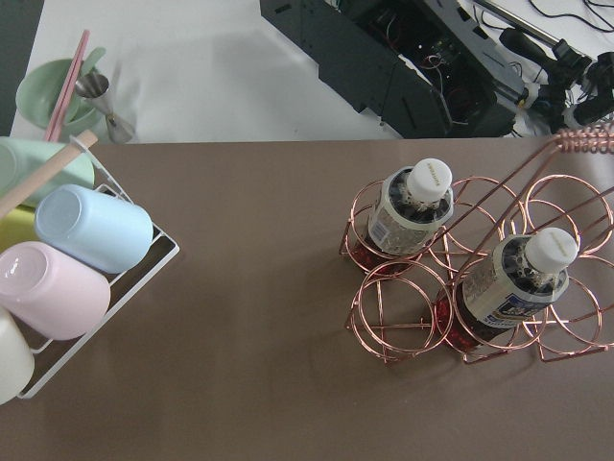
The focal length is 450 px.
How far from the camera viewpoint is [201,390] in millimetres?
496

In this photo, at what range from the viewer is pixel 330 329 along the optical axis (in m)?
0.522

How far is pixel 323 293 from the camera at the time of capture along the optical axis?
537mm

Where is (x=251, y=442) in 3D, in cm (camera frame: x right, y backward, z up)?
(-5.9, -47.0, -22.0)

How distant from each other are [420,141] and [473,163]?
7.8cm

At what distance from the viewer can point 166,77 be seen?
0.802m

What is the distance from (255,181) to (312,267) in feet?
0.494

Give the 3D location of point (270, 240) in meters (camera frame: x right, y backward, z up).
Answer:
(-0.048, -0.578, -0.010)

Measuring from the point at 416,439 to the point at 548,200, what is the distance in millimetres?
360

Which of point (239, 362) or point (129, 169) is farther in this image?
point (129, 169)

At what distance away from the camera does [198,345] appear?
1.701 feet

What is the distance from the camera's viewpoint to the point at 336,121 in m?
0.735

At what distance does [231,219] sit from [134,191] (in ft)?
0.465

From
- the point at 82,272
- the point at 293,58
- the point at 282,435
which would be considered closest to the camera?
the point at 82,272

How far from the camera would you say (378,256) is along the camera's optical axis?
18.53 inches

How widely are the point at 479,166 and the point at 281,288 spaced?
12.61 inches

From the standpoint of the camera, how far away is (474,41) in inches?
24.91

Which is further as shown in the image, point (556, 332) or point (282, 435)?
point (556, 332)

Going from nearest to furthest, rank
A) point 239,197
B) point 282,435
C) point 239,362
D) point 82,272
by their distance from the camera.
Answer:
point 82,272, point 282,435, point 239,362, point 239,197

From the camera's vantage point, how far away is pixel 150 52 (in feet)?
2.718

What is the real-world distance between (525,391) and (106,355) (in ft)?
1.540

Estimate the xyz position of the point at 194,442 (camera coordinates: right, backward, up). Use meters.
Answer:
(-0.120, -0.471, -0.221)

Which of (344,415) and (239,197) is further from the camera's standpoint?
(239,197)
